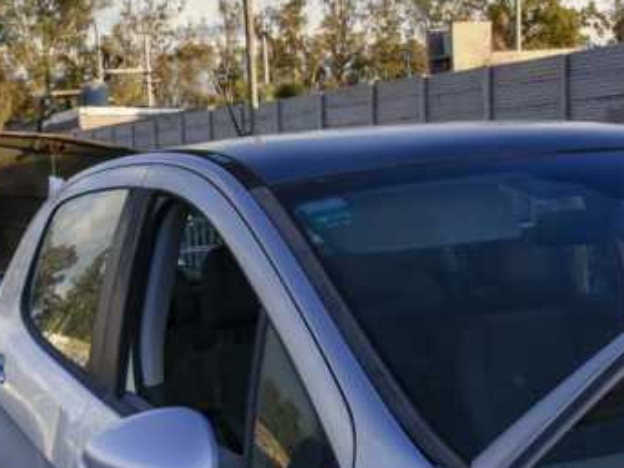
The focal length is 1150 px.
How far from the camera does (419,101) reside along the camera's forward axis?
19.1 m

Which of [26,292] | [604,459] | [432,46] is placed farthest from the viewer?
[432,46]

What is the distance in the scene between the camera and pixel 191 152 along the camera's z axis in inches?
105

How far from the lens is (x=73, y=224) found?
10.5ft

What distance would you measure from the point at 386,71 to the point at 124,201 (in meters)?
56.8

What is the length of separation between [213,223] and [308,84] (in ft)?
187

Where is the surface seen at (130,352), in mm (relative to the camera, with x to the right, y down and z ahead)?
(-413, 269, 2586)

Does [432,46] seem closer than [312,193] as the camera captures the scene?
No

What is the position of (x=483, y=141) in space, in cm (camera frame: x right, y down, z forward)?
(39, -21, 277)

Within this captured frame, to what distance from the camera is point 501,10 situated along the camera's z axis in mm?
60467

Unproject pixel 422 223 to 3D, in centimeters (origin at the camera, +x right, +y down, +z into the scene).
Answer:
(22, -2, 243)

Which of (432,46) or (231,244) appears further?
(432,46)

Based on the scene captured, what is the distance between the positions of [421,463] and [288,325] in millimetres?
381

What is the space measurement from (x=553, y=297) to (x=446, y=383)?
1.50 ft

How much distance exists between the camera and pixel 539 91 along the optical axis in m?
16.9

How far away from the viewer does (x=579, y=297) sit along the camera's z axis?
2.39 m

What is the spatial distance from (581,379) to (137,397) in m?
1.26

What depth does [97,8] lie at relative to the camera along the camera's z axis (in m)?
66.0

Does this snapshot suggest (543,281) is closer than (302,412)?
No

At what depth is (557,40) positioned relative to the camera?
59.4 meters

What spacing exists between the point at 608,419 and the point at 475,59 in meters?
35.2

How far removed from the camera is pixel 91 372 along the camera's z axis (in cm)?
268

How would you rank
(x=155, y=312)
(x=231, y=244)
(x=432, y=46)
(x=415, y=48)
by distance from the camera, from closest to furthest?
(x=231, y=244) → (x=155, y=312) → (x=432, y=46) → (x=415, y=48)
